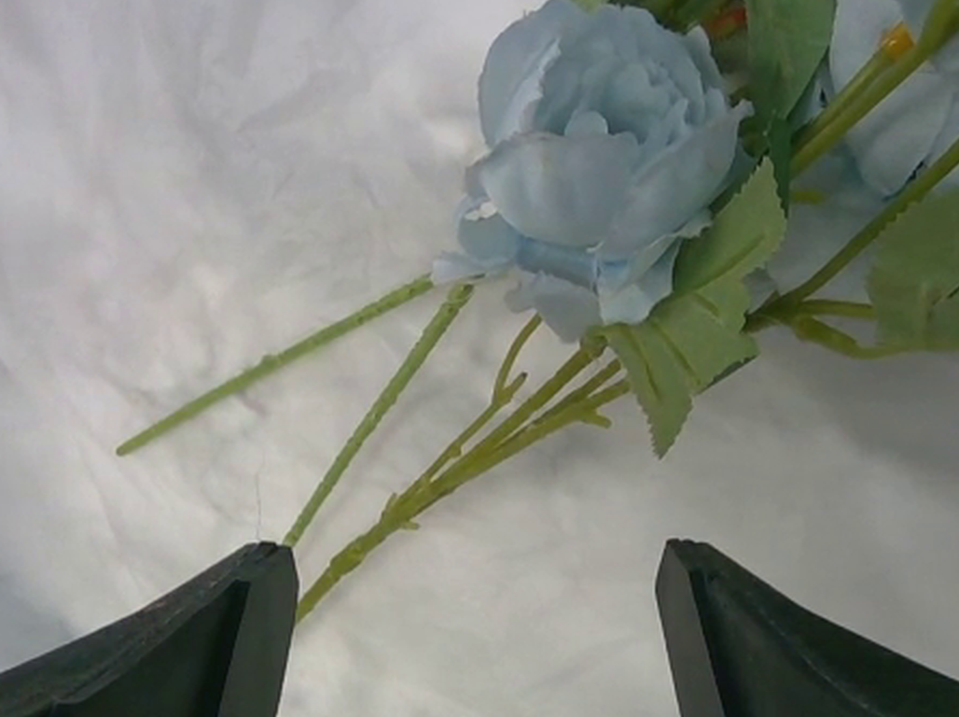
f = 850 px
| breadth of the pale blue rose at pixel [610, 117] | 4.2 centimetres |
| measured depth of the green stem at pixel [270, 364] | 32.9 centimetres |
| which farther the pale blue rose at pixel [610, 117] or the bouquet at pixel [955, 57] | The pale blue rose |
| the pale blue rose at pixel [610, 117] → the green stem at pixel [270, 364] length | 22.0 centimetres |
